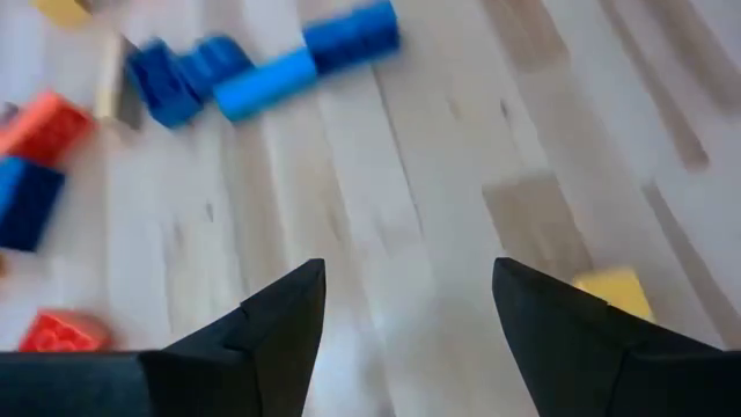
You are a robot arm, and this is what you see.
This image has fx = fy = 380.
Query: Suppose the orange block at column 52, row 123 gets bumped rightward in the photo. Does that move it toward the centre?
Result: yes
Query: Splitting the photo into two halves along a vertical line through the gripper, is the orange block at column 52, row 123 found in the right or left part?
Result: left
